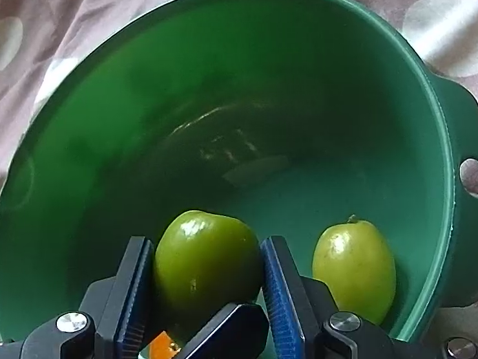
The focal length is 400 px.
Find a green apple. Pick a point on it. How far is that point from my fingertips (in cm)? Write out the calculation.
Where the fingertips would meet: at (212, 254), depth ≈ 12.9 cm
Green apple: at (207, 261), depth ≈ 10.2 cm
Ahead = object depth - fingertip depth = 10.2 - 12.9 = -2.7 cm
Right of the fingertips ≈ -0.1 cm
Down from the fingertips ≈ -0.6 cm
Distance = √(ahead² + right² + down²) = √((-2.7)² + (-0.1)² + (-0.6)²) = 2.8 cm
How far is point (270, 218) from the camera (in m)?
0.195
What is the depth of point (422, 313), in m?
0.079
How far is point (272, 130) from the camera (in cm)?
21.3
